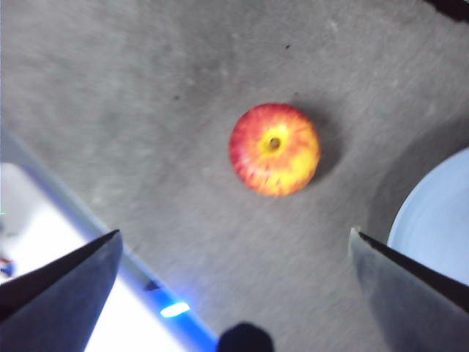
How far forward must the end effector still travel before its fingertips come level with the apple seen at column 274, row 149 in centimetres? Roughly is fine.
12
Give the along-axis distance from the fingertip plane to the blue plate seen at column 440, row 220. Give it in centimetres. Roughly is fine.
11
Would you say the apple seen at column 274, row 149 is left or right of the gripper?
right
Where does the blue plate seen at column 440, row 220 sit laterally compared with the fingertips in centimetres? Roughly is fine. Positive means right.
16
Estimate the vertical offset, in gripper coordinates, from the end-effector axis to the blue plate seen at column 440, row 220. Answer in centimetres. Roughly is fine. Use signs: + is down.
5
